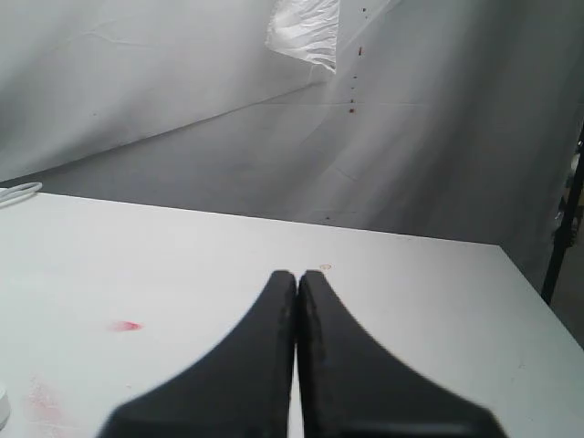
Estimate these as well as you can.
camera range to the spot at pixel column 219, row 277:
21.1 inches
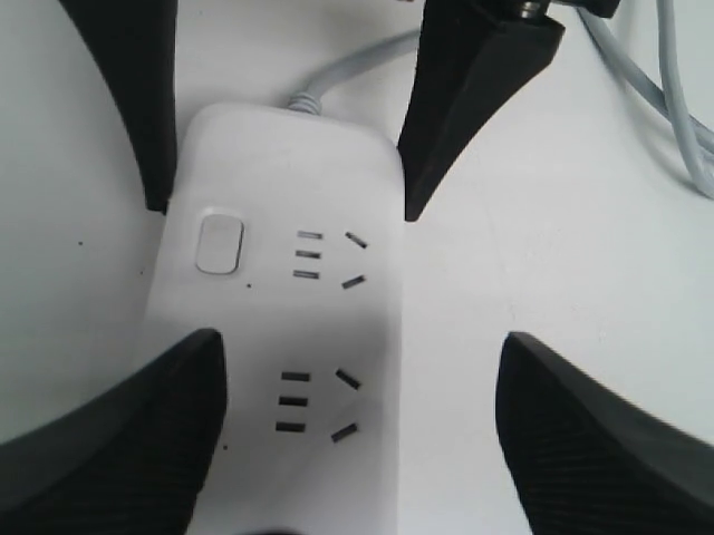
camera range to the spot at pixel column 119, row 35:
4.8 inches
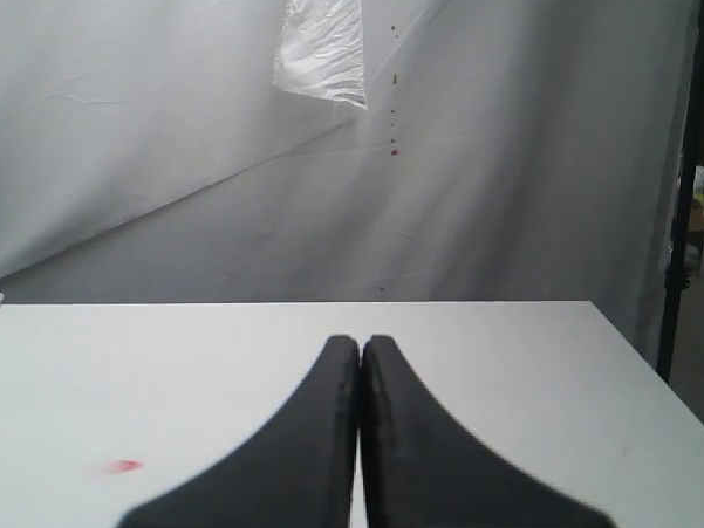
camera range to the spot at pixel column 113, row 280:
39.6 inches
